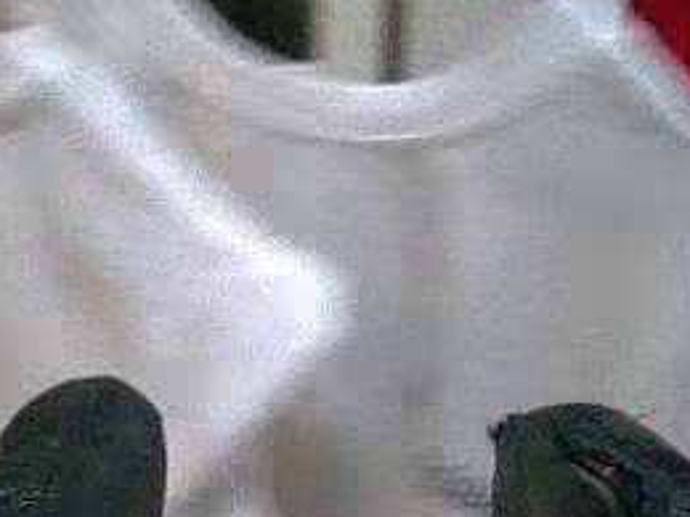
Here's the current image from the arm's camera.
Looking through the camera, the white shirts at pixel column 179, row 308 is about 282 mm away.
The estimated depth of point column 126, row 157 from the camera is 280 mm.
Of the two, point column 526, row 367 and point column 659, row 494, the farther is point column 526, row 367.
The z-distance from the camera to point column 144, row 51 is 385 mm.
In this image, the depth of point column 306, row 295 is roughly 266 mm.
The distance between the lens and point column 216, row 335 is 278 mm.
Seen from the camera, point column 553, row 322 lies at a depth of 367 mm.
